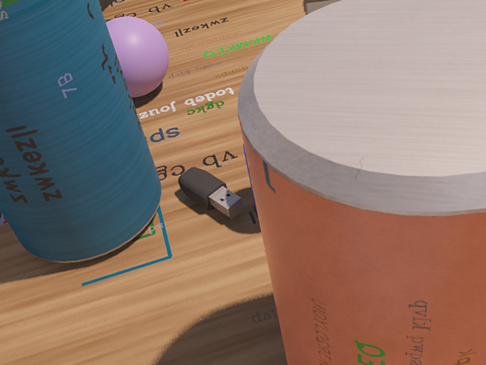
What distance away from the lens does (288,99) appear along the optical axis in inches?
4.46

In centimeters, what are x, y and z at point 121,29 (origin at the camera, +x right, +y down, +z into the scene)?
(-6.2, -7.8, 29.8)

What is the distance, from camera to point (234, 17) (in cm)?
37.7

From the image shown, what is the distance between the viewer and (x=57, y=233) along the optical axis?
0.224m

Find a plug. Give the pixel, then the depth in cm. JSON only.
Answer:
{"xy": [209, 192], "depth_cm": 24.5}

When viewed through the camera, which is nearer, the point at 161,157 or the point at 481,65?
the point at 481,65

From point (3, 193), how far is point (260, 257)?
9.9 cm

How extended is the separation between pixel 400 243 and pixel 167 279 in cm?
14.3

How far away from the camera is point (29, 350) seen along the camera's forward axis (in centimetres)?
21.3

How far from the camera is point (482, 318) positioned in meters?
0.113

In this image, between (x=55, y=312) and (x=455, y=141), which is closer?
(x=455, y=141)

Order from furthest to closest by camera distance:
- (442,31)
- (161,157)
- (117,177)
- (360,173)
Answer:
(161,157) → (117,177) → (442,31) → (360,173)

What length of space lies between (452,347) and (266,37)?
0.868 ft

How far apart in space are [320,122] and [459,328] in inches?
1.92

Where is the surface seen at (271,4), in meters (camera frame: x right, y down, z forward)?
(0.019, -0.117, 0.383)

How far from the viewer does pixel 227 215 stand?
243mm

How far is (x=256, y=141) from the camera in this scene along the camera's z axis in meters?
0.111

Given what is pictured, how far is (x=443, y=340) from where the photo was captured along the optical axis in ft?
0.383
